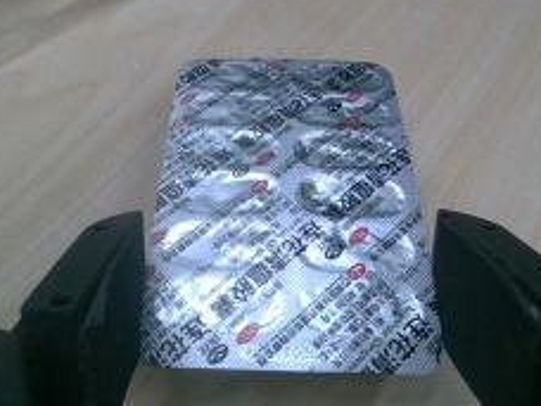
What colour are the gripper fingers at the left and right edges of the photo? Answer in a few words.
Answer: Black
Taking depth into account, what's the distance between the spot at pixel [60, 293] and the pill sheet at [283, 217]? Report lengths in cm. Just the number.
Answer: 4.5
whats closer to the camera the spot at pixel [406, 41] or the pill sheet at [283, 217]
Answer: pill sheet at [283, 217]
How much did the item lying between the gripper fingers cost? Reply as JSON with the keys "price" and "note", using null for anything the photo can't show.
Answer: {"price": null, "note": "The price can't be told from the photo."}
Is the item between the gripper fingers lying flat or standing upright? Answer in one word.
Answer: Flat
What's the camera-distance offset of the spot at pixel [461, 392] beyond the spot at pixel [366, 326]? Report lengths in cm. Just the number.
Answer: 2.4
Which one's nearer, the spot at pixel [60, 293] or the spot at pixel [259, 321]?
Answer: spot at pixel [60, 293]
